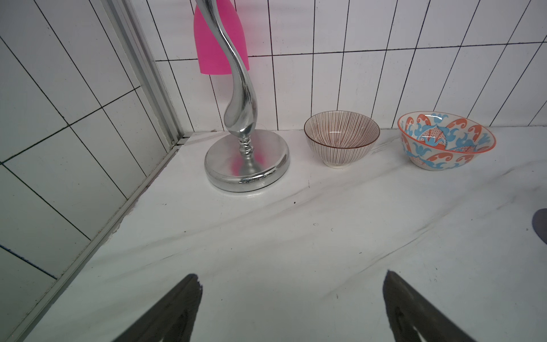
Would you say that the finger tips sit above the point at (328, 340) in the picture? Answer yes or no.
yes
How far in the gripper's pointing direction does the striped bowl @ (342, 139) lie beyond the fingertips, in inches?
10.4
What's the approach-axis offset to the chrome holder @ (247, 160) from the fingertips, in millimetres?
224
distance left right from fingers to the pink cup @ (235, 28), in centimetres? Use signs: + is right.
-7.8
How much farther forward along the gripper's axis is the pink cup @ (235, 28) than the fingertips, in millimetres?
315
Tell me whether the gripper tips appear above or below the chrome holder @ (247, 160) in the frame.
below
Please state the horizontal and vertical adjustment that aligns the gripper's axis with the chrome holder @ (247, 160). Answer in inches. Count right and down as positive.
[-2.3, 1.5]
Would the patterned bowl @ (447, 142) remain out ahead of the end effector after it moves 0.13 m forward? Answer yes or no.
yes
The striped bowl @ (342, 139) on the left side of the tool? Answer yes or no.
no
